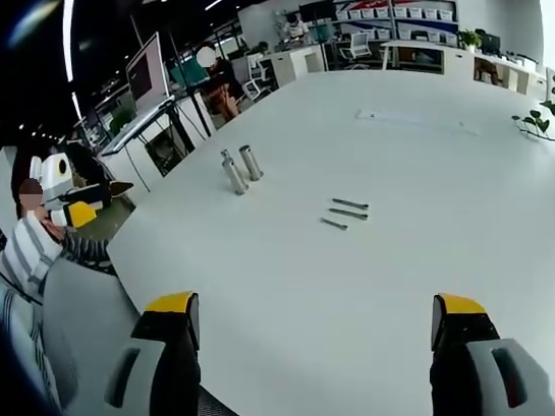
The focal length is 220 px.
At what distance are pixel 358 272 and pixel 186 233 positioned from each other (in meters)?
0.280

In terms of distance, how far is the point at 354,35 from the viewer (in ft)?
10.054

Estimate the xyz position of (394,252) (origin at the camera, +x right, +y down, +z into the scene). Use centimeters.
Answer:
(12.7, 5.1, 20.9)

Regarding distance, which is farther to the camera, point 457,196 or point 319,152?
point 319,152

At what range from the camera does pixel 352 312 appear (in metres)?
0.182

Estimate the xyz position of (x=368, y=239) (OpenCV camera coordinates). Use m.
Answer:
(0.104, 0.037, 0.233)

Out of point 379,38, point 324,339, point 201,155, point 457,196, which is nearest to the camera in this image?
point 324,339

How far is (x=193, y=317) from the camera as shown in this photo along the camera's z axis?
83mm

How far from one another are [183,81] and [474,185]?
6.985 ft

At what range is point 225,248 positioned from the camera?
29.6cm

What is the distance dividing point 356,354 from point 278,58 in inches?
144.59

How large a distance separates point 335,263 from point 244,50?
255.18 inches

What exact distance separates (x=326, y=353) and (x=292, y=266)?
0.107m

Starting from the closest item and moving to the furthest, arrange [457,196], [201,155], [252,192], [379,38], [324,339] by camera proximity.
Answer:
1. [324,339]
2. [457,196]
3. [252,192]
4. [201,155]
5. [379,38]

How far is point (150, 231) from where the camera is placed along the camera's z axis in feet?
1.293

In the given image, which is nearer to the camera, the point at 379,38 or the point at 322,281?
the point at 322,281

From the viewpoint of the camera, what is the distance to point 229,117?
207.9cm

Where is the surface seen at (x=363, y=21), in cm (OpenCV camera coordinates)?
(175.6, -423.4, 321.8)

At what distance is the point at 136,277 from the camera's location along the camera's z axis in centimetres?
31.3

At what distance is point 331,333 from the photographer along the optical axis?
0.175 m

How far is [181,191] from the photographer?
1.500 feet

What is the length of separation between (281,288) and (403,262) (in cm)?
13.6

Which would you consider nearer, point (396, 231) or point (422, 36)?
point (396, 231)
